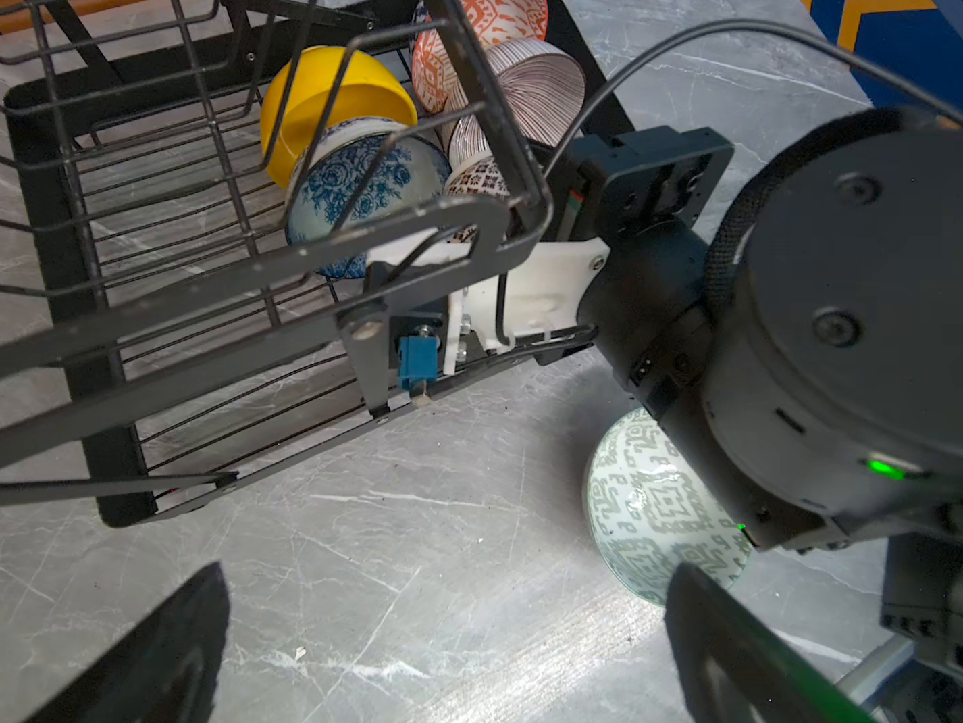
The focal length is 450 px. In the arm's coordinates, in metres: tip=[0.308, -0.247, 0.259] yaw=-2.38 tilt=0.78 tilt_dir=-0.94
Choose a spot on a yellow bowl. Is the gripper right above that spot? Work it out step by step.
Yellow bowl: pixel (369, 96)
Going straight down, the gripper lands at: (402, 516)
Offset right in the picture ≈ -0.031 m
Offset up in the picture ≈ 0.243 m
Picture right, in the arm's axes = (cos(yaw), sin(yaw)) = (cos(-2.38), sin(-2.38)) = (-0.724, -0.690)
Picture up, in the arm's axes = (-sin(yaw), cos(yaw)) = (0.690, -0.724)
Move = offset right · picture right + offset up · picture up = -0.031 · (-0.724, -0.690) + 0.243 · (0.690, -0.724) = (0.190, -0.155) m
Target = tip + move = (0.308, -0.247) + (0.190, -0.155) = (0.498, -0.402) m
Distance to move = √(0.190² + (-0.155)²) = 0.245 m
Lined up (within 0.02 m)? 0.245 ≥ 0.02, so no
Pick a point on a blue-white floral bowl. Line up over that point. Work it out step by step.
Blue-white floral bowl: pixel (410, 175)
Going straight down, the gripper lands at: (402, 516)
Offset right in the picture ≈ -0.002 m
Offset up in the picture ≈ 0.223 m
Picture right, in the arm's axes = (cos(yaw), sin(yaw)) = (cos(-2.38), sin(-2.38)) = (-0.724, -0.690)
Picture up, in the arm's axes = (-sin(yaw), cos(yaw)) = (0.690, -0.724)
Move = offset right · picture right + offset up · picture up = -0.002 · (-0.724, -0.690) + 0.223 · (0.690, -0.724) = (0.155, -0.160) m
Target = tip + move = (0.308, -0.247) + (0.155, -0.160) = (0.463, -0.407) m
Distance to move = √(0.155² + (-0.160)²) = 0.223 m
Lined up already (within 0.02 m)? 0.223 ≥ 0.02, so no
